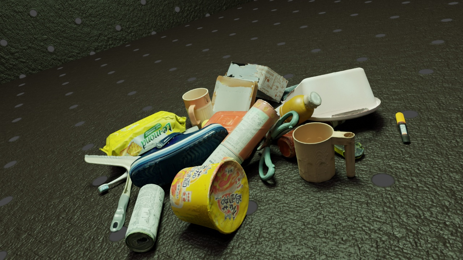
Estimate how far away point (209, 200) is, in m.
0.599
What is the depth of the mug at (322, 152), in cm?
70.1
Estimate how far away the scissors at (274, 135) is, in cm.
76.3
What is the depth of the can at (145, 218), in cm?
69.1
